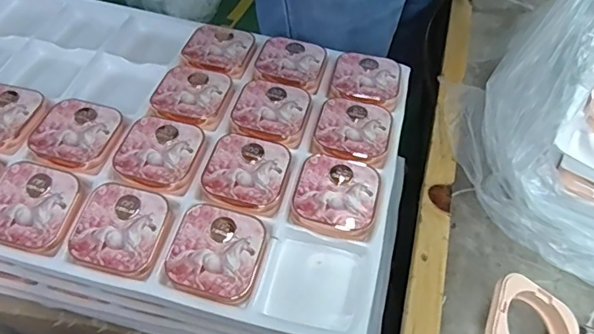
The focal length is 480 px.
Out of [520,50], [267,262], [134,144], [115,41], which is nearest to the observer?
[267,262]

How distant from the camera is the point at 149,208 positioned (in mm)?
434

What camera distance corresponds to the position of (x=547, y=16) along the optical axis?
1.747 feet

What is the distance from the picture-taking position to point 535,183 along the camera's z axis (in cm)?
47.2

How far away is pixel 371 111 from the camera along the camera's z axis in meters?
0.52

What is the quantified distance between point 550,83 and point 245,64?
0.33 meters

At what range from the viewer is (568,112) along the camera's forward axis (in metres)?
0.50

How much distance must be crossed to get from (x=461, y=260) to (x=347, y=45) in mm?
299

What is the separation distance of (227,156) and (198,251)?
0.10 metres

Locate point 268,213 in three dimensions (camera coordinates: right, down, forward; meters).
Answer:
(-0.027, 0.043, 0.454)

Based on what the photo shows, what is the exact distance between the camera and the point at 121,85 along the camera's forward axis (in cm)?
55.4

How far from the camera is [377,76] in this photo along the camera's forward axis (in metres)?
0.56

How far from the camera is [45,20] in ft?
2.00

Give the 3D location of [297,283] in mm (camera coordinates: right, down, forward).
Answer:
(1, 105, 435)

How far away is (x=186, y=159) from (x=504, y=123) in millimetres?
322

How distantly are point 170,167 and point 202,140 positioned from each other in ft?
0.14

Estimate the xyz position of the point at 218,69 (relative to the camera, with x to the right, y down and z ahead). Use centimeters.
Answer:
(-9.0, -11.1, 55.3)

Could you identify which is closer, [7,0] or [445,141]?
[445,141]

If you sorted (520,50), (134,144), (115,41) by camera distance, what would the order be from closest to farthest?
1. (134,144)
2. (520,50)
3. (115,41)

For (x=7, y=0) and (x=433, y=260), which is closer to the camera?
(x=433, y=260)

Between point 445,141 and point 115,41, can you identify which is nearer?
point 445,141

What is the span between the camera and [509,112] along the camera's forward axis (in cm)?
49.1

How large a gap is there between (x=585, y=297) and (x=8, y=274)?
0.59 m
